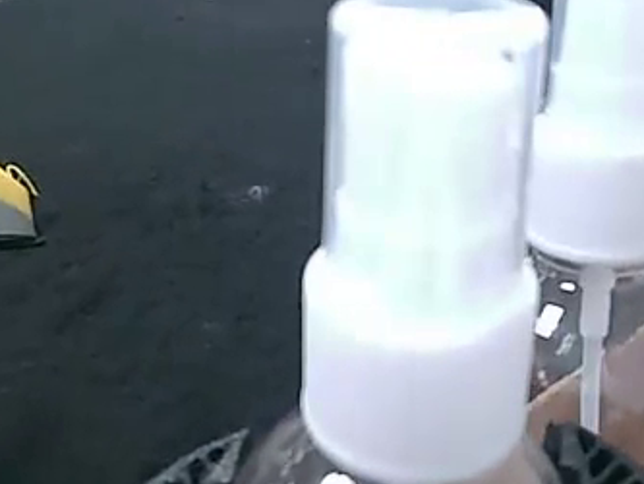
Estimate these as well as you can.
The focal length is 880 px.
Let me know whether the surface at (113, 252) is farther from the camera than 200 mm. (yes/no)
Yes

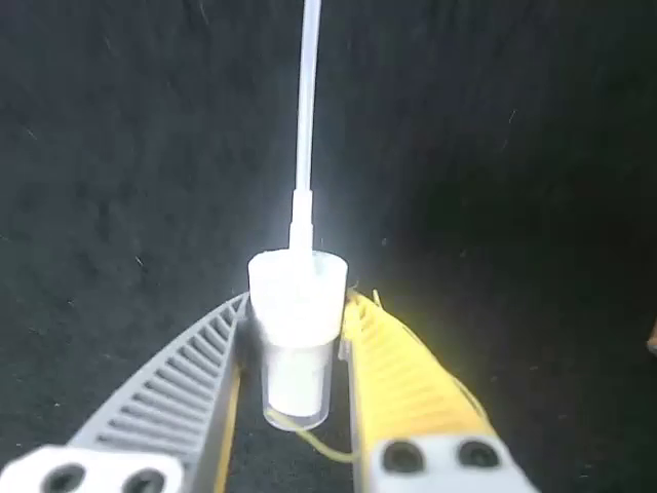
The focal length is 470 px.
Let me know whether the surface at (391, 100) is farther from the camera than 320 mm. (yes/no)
No

